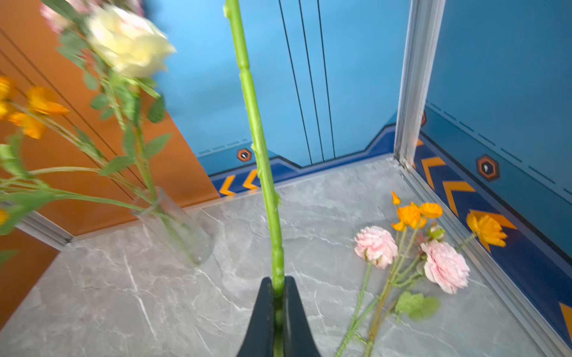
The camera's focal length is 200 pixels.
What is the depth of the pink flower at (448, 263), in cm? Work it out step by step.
Actual span: about 6.2 cm
Endpoints: (426, 275), (462, 256)
Span in the image = sqrt((462 - 426)^2 + (275 - 256)^2) = 41 px
Depth = focal length * actual span / span in the image = 200 * 6.2 / 41 = 30.2 cm
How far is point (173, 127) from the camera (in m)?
0.528
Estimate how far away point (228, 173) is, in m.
0.633
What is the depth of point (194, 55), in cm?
43.2
